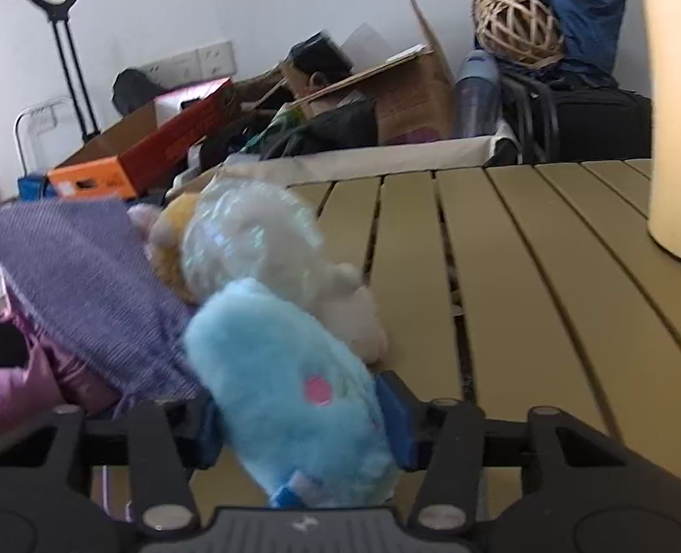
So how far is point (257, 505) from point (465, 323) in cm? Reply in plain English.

About 15.5 centimetres apart.

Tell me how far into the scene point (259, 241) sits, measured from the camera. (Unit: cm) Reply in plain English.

17.7 centimetres.

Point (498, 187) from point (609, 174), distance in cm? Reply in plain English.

13.6 centimetres or so.

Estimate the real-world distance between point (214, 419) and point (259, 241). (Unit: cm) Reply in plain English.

Roughly 8.7 centimetres.

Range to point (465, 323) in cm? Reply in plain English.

Somewhere near 26.1 centimetres.

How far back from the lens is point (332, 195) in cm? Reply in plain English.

Its depth is about 51.0 centimetres.

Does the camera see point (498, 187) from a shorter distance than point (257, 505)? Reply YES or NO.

NO

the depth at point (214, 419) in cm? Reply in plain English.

Estimated at 10.4 centimetres.

